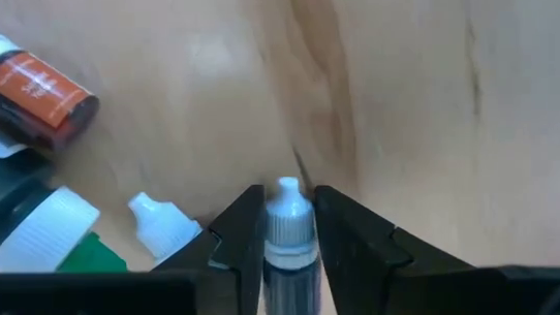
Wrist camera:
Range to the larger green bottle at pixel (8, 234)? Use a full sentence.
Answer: The camera is separated from the larger green bottle at pixel (8, 234) by 0.082 meters.
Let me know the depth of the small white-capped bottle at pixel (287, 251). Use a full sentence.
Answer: The small white-capped bottle at pixel (287, 251) appears at a camera distance of 0.099 meters.
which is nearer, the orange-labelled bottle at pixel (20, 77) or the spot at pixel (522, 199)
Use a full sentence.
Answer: When the orange-labelled bottle at pixel (20, 77) and the spot at pixel (522, 199) are compared by distance to the camera, the closer is the orange-labelled bottle at pixel (20, 77).
